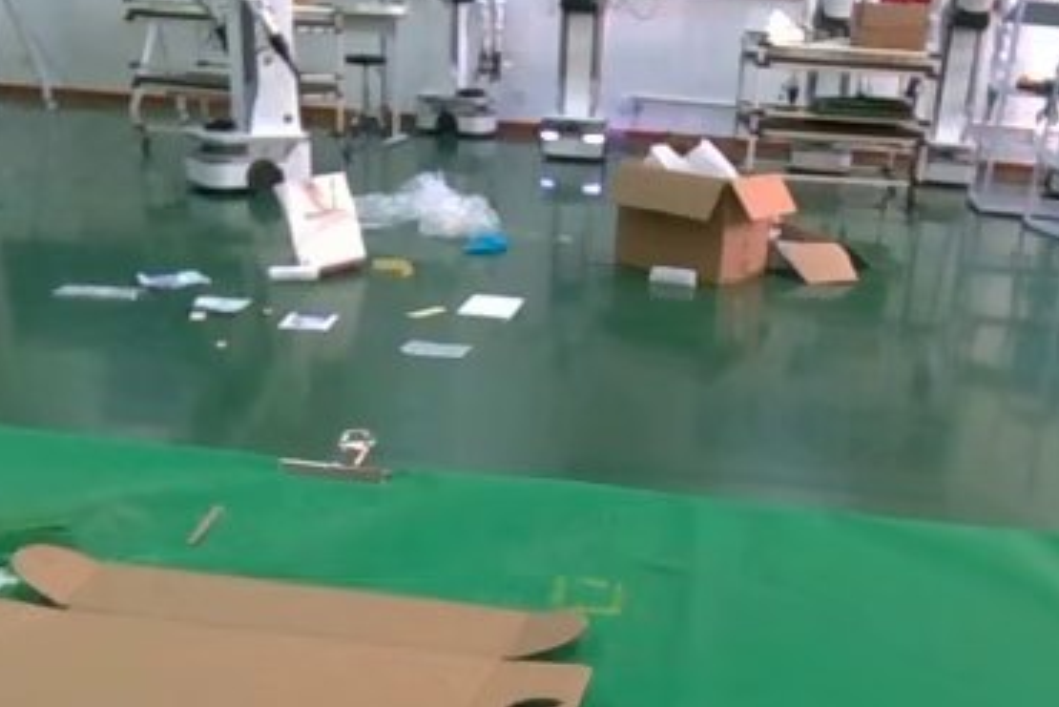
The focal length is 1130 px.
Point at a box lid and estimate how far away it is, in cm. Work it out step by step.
Pixel: (78, 582)
Edges: (16, 572), (570, 643)
Size in the image = √((570 - 16)² + (643 - 572)²) = 559 px
Actual size ≈ 29.6 cm
Depth = focal length × actual size / size in the image = 1130 × 29.6 / 559 = 59.8 cm
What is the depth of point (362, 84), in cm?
579.7
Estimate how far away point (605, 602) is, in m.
0.626
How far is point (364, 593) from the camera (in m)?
0.617
